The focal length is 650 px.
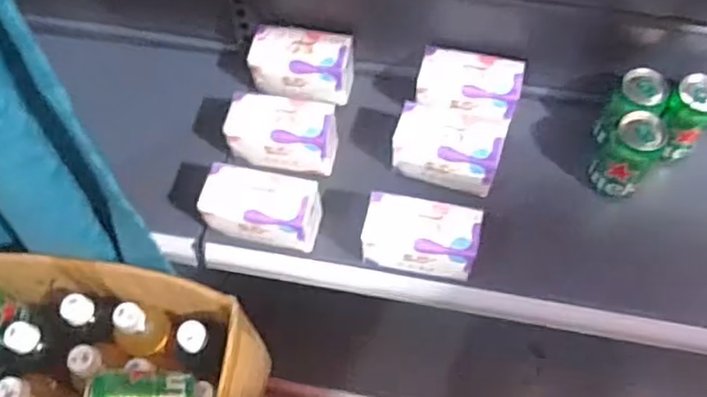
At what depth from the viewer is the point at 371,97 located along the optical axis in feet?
2.963

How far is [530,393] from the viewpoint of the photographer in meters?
1.304

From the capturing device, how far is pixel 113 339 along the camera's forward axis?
2.666ft

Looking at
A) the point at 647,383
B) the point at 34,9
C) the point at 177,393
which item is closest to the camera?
the point at 177,393

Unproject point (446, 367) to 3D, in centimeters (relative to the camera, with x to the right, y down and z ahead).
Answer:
(18.6, 33.6, 129.5)

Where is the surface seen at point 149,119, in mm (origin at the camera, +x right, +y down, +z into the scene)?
(-272, -106, 866)

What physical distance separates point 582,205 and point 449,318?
0.493m

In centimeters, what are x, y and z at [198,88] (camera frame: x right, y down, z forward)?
(-21.8, -15.4, 91.5)

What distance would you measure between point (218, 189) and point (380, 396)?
29.04 inches

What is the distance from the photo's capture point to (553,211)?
2.905ft

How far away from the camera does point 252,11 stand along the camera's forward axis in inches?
32.68

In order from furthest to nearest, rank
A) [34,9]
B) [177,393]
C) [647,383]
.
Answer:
[647,383] → [34,9] → [177,393]

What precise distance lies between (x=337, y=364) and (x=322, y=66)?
2.347ft

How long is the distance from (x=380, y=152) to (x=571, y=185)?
26.0 centimetres

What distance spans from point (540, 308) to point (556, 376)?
527mm

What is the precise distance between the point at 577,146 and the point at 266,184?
0.445 meters

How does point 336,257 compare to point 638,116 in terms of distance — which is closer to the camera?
point 638,116

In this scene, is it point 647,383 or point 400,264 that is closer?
point 400,264

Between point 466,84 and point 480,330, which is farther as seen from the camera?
point 480,330

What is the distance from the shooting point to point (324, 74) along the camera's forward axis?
0.838 meters

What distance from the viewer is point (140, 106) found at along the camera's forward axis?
2.839 feet

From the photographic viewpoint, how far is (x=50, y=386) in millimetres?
780

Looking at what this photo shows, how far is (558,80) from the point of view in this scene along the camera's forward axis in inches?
33.91
